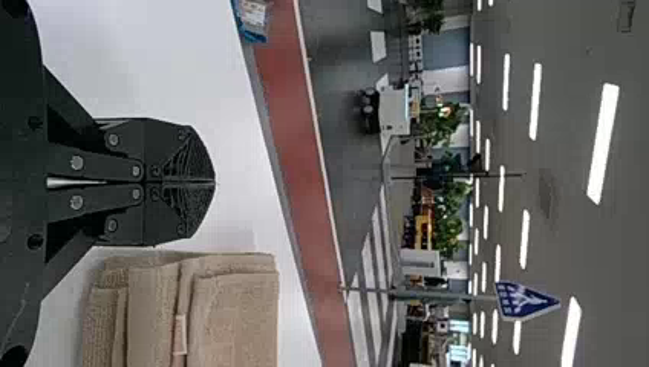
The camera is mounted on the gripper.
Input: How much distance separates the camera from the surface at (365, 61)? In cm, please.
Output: 557.0cm.
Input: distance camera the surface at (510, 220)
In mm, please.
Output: 7605mm.
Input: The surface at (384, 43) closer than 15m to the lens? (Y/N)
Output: Y.
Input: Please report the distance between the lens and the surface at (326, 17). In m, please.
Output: 3.578m.
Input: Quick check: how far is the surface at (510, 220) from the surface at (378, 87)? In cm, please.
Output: 433.9cm.
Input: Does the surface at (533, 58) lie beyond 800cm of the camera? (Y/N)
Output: N.
